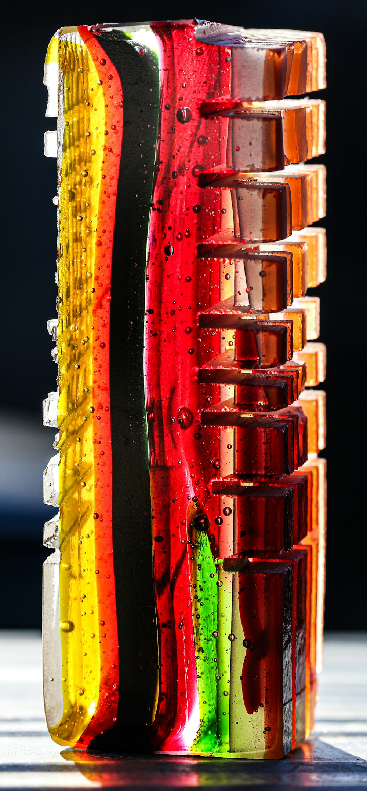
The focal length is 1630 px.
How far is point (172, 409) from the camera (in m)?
0.45
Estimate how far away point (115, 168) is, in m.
0.45
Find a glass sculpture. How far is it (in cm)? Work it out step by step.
Position in the image: (188, 391)
Opposite edges: (182, 751), (188, 25)
Size in the image = sqrt((188 - 182)^2 + (751 - 25)^2) = 726 px
Actual size ≈ 19.8 cm
Depth = focal length * actual size / size in the image = 1630 * 19.8 / 726 = 44.5 cm
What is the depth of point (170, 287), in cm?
44.3
